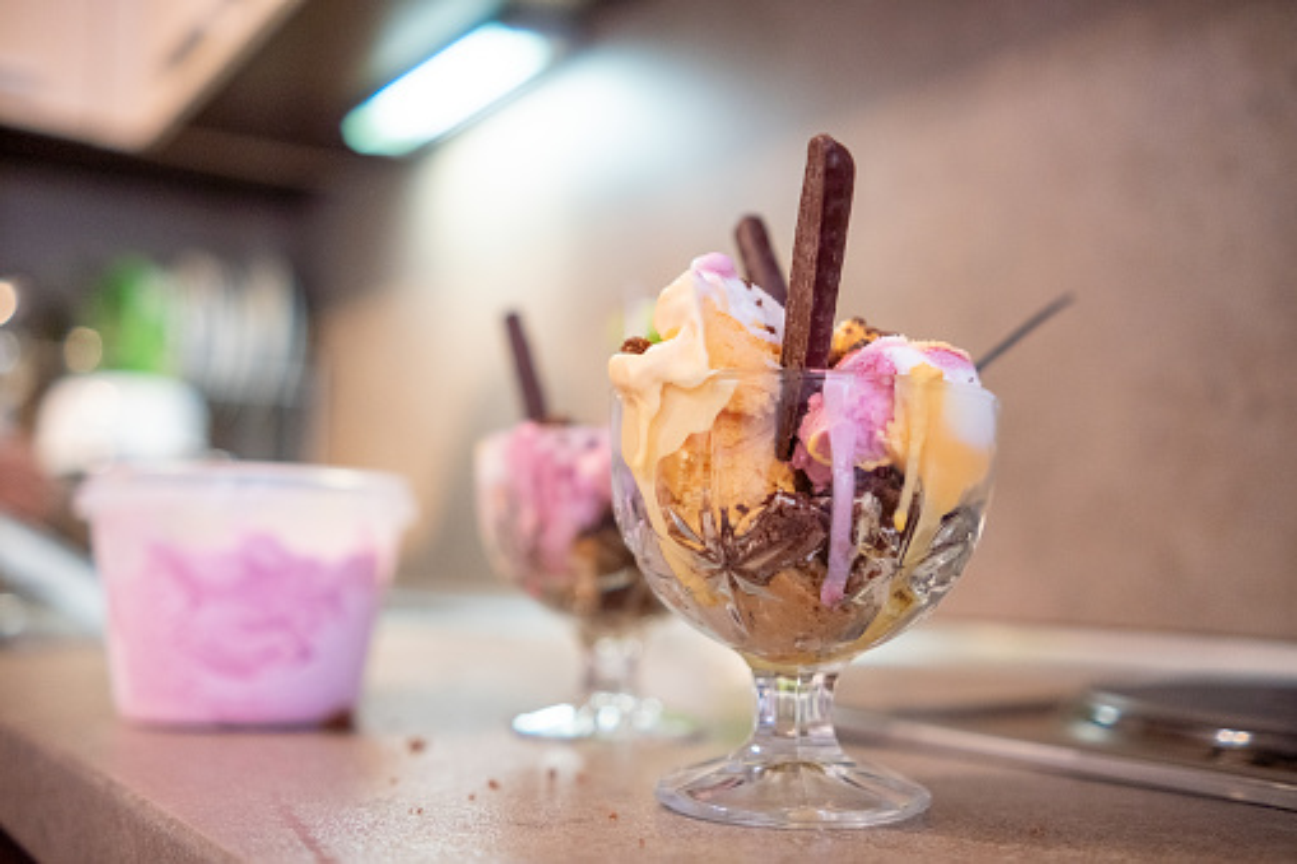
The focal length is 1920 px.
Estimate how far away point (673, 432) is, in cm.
53.1
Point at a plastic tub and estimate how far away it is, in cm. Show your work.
Position in the image: (240, 587)
Edges: (108, 607), (396, 561)
Size in the image = √((396 − 108)² + (607 − 561)²) = 292 px
True size ≈ 10.9 cm
Depth = focal length × true size ÷ size in the image = 1920 × 10.9 ÷ 292 = 71.7 cm
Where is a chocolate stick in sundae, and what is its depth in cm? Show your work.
Position in the image: (814, 271)
Edges: (786, 460), (834, 141)
Size in the image = √((834 − 786)² + (460 − 141)²) = 323 px
True size ≈ 8.7 cm
Depth = focal length × true size ÷ size in the image = 1920 × 8.7 ÷ 323 = 51.7 cm
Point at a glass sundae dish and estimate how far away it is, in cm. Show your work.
Position in the image: (793, 498)
Edges: (803, 824), (814, 141)
Size in the image = √((814 − 803)² + (824 − 141)²) = 683 px
True size ≈ 18.8 cm
Depth = focal length × true size ÷ size in the image = 1920 × 18.8 ÷ 683 = 52.8 cm
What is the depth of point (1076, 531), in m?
0.844
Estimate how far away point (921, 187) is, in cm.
93.4
